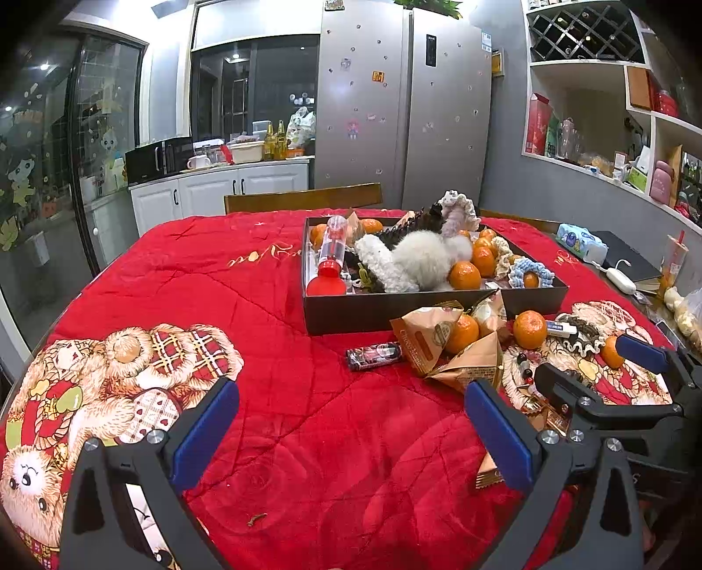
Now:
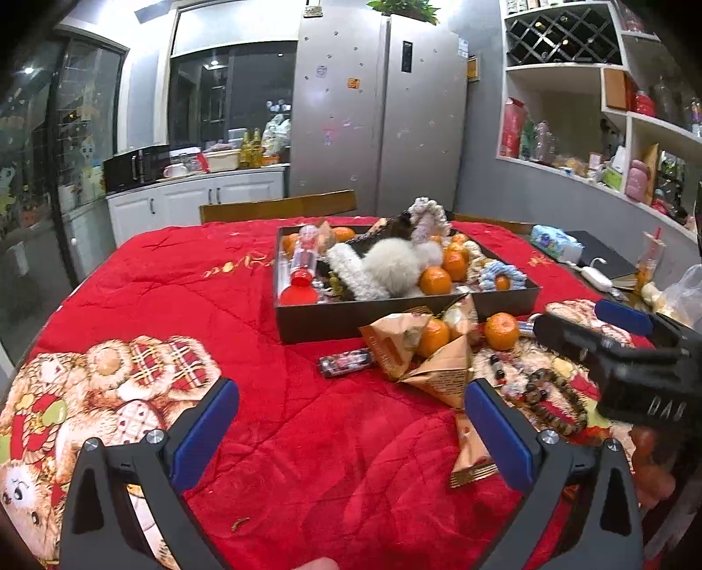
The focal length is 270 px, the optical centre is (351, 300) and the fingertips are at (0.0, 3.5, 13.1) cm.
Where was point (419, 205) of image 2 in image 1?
[448, 199]
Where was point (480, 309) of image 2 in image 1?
[508, 306]
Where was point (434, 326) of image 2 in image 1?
[464, 322]
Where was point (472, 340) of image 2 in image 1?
[501, 337]
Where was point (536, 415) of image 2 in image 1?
[561, 417]
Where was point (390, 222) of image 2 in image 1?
[420, 214]
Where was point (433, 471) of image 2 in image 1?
[458, 471]
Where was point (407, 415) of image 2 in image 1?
[434, 412]
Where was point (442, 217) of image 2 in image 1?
[471, 211]
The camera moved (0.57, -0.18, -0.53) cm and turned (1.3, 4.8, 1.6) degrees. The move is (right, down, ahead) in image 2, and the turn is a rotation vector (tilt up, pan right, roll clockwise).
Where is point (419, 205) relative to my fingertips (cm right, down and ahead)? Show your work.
Match in image 1: (448, 199)
Lens distortion: too large to triangulate
Depth by eye ≈ 32.5 cm
Right of the camera ≈ 8.7 cm
Down from the camera ≈ -12.2 cm
From the fingertips = (right, down, depth) − fingertips = (8.7, -12.2, 32.5) − (0.0, 3.5, 13.1) = (8.7, -15.7, 19.4) cm
Would closing now pinch that exact spot? no
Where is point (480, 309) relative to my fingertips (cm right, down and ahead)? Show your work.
Match in image 1: (508, 306)
Lens distortion: too large to triangulate
Depth by eye ≈ 26.9 cm
Right of the camera ≈ 13.9 cm
Down from the camera ≈ 1.0 cm
From the fingertips = (right, down, depth) − fingertips = (13.9, 1.0, 26.9) − (0.0, 3.5, 13.1) = (13.9, -2.5, 13.8) cm
Would closing now pinch that exact spot? no
